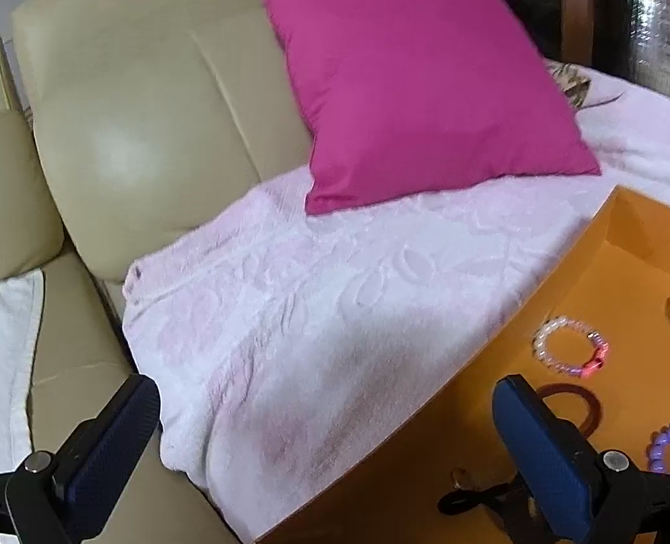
i need the depth for the magenta pillow at (420,83)
Report lengths in cm. Roughly is fine. Just the number.
=> 36
please estimate depth for pixel (233,25)
Report lengths in cm. Roughly is fine. Just the number.
=> 43
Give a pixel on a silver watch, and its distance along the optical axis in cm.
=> not found
